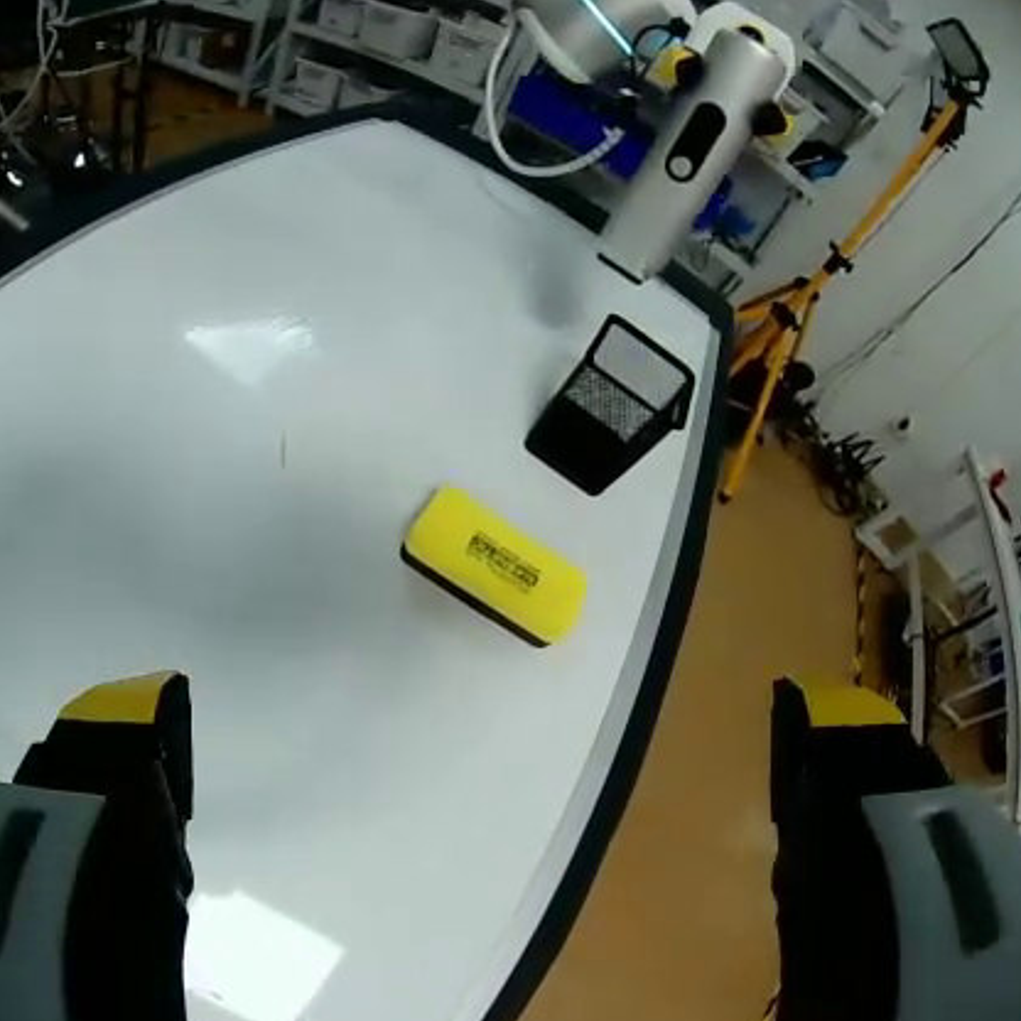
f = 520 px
If you measured the holder with a tape, what would you get along its longest side in cm? A rough figure will do.
=> 12 centimeters
How wide is the holder, so I know how far to open the claw in cm? A rough figure will do.
=> 7 centimeters
The eraser: how long in cm? A rough figure will do.
=> 11 centimeters
Tell me the distance between the camera and the probe. Report lengths in cm. A rough figure will do.
=> 26 centimeters
Any idea how far the probe near (678, 168) is from the holder near (614, 403) in cm? A rough figure will do.
=> 16 centimeters
